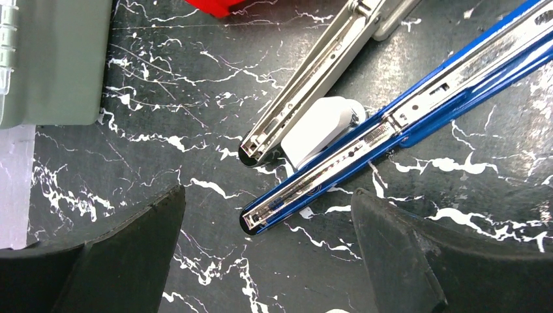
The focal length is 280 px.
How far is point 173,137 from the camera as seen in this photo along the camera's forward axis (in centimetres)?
31.5

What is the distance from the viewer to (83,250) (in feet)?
0.228

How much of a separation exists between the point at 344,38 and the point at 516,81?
0.107 m

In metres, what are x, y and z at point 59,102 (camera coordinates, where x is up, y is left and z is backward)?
(0.068, 0.251, -0.329)

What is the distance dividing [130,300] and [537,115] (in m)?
0.226

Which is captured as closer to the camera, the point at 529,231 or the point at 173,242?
the point at 173,242

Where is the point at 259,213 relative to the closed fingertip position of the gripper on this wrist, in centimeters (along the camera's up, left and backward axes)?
(-2.6, 0.7, -7.8)

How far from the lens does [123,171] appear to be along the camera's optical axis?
36.2cm

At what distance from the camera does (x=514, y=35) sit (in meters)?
0.147

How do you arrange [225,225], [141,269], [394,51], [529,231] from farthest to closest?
[225,225] > [394,51] > [529,231] > [141,269]

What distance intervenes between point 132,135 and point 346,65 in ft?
0.903

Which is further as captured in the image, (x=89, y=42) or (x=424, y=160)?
(x=89, y=42)

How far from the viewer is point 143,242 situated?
102 mm

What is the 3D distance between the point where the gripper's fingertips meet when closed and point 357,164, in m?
0.077

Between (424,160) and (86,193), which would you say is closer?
(424,160)

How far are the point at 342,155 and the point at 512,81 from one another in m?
0.108

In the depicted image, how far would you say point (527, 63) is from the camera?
0.509 ft

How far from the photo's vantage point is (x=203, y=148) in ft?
0.959

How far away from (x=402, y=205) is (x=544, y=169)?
80 millimetres

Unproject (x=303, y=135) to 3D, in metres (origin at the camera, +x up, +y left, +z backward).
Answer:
(0.017, -0.022, -0.195)

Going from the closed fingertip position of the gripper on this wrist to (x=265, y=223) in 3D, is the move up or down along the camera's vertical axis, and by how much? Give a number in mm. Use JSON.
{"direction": "down", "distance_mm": 34}

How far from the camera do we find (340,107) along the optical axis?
17.6 centimetres

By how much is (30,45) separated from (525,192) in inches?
17.47

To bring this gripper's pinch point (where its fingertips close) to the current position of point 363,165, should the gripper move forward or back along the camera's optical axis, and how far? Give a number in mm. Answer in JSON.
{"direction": "forward", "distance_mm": 38}

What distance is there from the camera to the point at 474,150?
0.178 m

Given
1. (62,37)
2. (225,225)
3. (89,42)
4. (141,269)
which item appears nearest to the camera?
(141,269)

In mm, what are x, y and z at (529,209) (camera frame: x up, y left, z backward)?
(-30, -153, -165)
